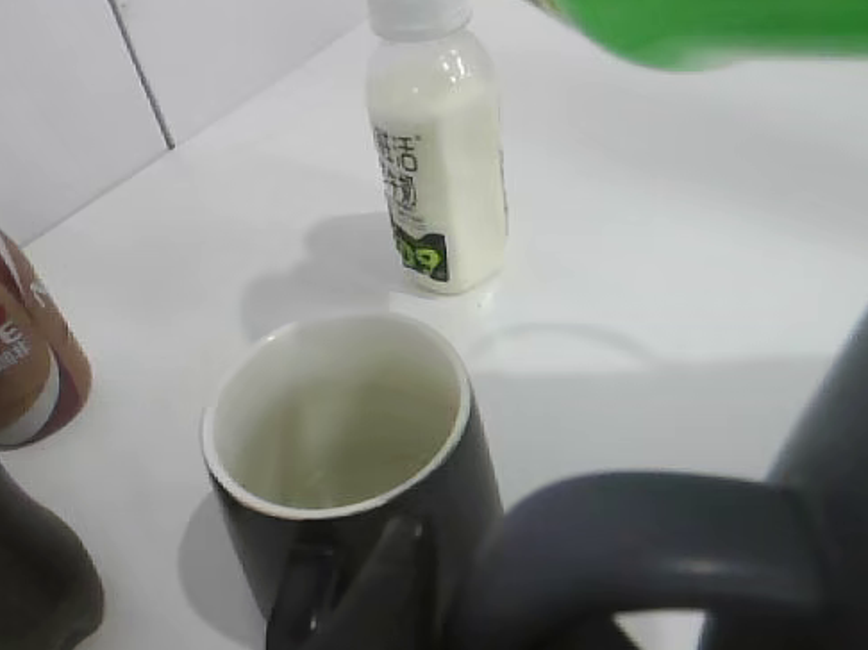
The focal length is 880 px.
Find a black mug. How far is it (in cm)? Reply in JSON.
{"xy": [345, 433], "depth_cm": 31.1}
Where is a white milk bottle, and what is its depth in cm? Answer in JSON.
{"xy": [436, 127], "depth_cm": 33.9}
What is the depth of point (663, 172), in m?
0.452
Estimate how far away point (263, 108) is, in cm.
53.8
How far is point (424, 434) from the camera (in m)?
0.304
